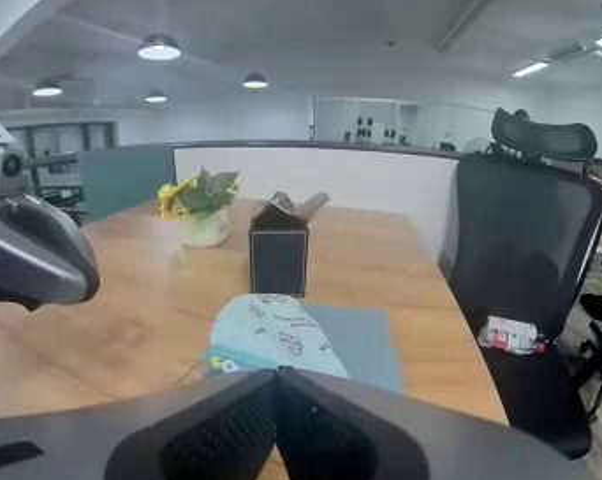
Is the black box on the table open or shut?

Open at the top

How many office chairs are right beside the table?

There is one office chair right beside the table.

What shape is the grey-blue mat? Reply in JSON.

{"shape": "rectangular"}

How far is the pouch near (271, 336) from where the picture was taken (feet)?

Estimated at 0.8 feet.

